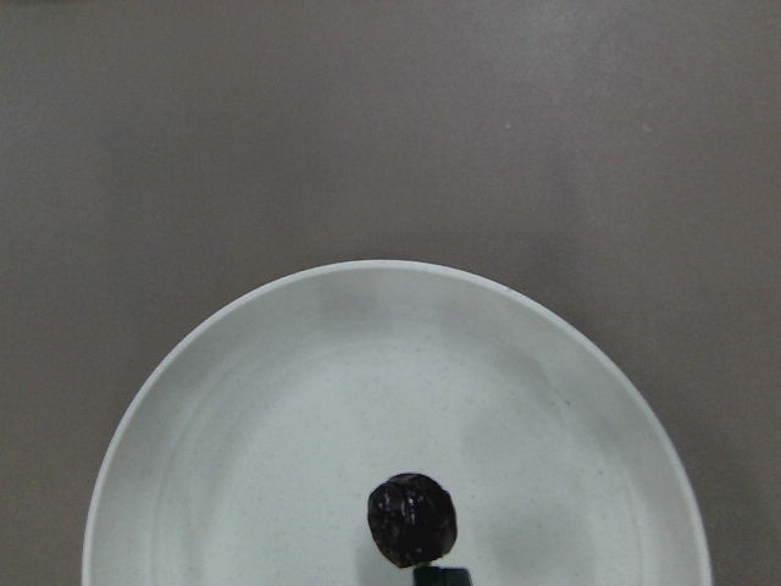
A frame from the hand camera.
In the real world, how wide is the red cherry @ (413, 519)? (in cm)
2.5 cm
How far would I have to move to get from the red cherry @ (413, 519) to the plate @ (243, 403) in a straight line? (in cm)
8.1 cm
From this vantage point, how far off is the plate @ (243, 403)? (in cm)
20.8 cm
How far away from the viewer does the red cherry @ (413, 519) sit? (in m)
0.160 m
